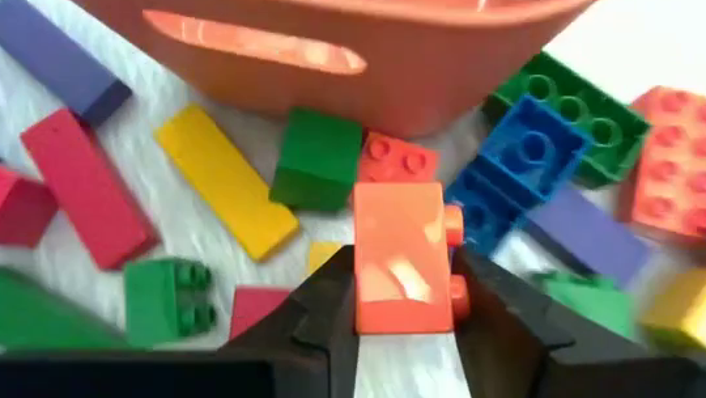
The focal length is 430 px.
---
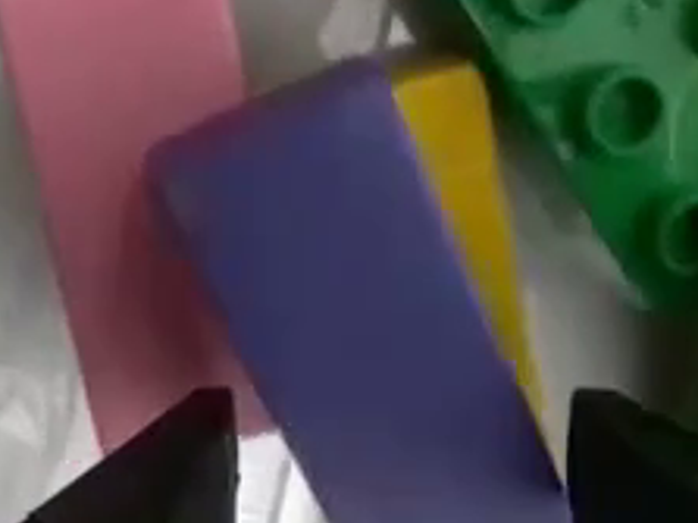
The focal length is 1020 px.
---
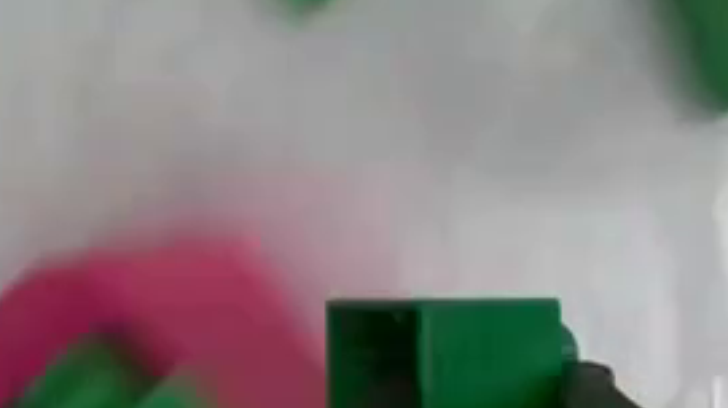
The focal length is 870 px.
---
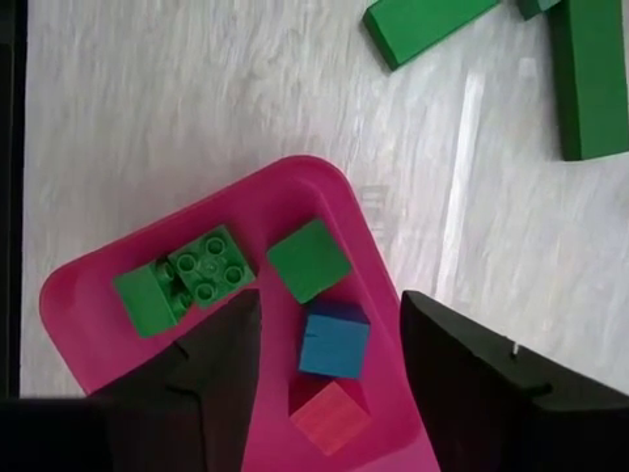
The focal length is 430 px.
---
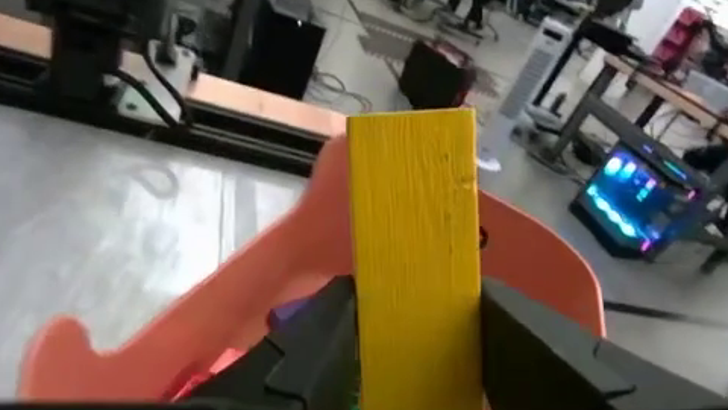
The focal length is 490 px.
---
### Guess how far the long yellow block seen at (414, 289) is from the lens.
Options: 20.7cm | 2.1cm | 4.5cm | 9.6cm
9.6cm

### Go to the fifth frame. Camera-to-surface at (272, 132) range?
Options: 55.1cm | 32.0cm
55.1cm

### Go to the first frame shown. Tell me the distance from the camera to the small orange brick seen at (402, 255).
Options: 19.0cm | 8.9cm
8.9cm

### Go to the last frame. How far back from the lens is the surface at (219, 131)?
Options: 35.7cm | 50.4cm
50.4cm

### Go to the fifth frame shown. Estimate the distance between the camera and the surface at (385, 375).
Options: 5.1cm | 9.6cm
9.6cm

